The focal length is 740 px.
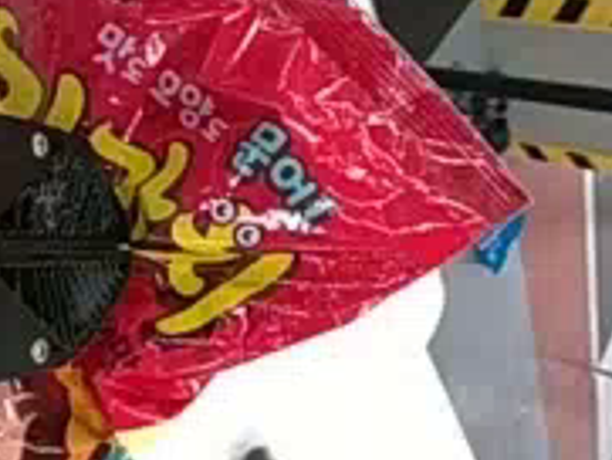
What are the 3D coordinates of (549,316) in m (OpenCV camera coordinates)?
(1.338, 0.474, 3.928)

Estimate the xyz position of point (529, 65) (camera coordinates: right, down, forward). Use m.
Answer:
(0.776, -0.569, 2.504)

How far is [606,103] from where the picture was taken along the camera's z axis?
1483 millimetres

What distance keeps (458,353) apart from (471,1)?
1.390 metres

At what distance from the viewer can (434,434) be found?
40.17 inches

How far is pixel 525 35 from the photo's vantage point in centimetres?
244.6

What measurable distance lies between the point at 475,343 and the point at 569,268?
4.080ft

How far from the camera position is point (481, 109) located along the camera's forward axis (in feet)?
8.240

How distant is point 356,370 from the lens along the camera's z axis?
695mm

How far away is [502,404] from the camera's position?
11.861ft

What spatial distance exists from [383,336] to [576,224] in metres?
3.544

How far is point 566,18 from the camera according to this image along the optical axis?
2254 mm

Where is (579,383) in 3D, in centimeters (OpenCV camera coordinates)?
(190.4, 107.1, 494.0)

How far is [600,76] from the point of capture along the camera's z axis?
2372 mm

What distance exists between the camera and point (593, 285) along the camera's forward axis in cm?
466.6
